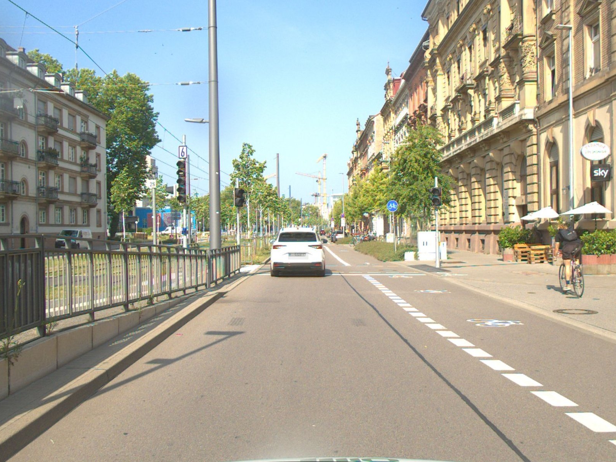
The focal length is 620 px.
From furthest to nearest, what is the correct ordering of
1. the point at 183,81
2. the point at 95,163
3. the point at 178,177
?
1. the point at 95,163
2. the point at 178,177
3. the point at 183,81

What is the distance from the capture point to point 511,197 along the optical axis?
105 feet

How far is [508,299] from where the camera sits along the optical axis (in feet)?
44.5

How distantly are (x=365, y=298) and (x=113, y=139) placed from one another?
7173 centimetres

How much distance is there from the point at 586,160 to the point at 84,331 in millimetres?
21214

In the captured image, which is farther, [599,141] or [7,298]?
[599,141]

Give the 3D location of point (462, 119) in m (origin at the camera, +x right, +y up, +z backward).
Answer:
(10.51, 7.21, -42.14)

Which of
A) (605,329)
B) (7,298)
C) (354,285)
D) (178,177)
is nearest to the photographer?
(7,298)

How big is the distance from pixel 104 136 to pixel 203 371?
74.8m

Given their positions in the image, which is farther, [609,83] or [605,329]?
[609,83]

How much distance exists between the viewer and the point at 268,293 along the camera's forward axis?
14767 mm

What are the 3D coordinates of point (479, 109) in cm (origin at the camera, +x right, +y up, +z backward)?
(1053, 709, -3806)

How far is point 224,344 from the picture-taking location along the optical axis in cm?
819

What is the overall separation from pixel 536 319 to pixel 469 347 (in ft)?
10.1

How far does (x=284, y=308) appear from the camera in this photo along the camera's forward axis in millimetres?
11991

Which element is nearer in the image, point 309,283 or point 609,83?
point 309,283

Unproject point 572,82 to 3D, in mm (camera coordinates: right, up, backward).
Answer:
(10222, 5462, -23870)

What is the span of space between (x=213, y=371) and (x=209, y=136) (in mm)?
12712

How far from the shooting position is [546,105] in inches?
1051

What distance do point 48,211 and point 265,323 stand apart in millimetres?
55736

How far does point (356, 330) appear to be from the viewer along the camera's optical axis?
9411 millimetres

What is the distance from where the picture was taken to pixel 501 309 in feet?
38.7

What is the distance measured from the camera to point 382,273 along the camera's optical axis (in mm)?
21196
